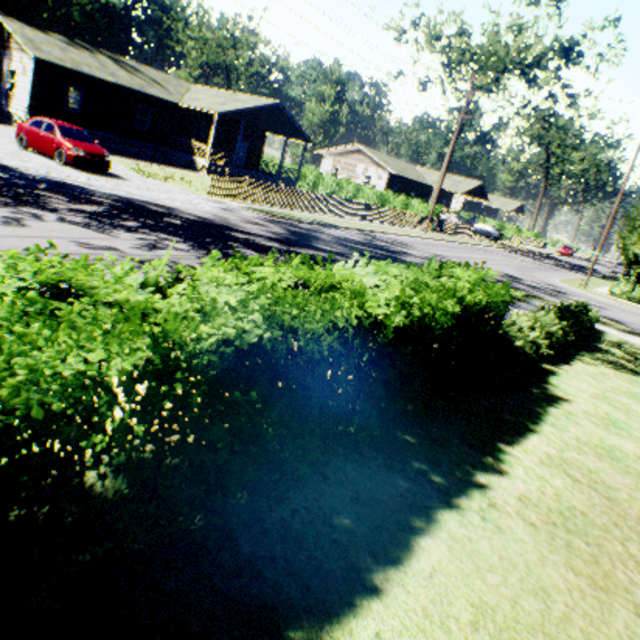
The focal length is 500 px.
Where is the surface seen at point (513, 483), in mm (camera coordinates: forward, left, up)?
(5616, -2159, -1804)

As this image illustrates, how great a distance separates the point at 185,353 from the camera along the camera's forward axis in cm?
288

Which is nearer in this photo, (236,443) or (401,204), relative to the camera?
(236,443)

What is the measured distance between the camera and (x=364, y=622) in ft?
11.2

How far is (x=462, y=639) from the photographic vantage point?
3494 mm

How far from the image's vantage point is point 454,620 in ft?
11.9

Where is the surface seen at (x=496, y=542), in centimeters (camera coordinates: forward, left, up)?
(456, -158, -198)

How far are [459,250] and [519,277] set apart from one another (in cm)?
652

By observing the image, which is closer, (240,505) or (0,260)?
(0,260)

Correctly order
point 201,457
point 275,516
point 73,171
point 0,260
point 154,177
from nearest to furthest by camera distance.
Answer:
point 0,260, point 201,457, point 275,516, point 73,171, point 154,177

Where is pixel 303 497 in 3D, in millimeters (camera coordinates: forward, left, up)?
(4452, 134, -1529)

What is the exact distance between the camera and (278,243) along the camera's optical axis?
16.5 metres

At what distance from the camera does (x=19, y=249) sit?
880cm

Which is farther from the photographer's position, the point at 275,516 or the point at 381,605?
the point at 275,516

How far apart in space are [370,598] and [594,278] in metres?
43.5

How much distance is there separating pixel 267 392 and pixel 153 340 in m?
1.20

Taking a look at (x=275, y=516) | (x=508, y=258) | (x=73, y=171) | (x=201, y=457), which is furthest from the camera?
(x=508, y=258)

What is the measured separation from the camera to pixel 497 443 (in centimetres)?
648

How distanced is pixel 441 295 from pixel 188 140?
38276 millimetres

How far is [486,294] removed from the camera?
7.15 m

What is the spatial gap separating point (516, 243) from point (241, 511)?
66.5 m

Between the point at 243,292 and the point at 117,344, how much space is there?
130 centimetres

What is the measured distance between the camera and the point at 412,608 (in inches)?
143
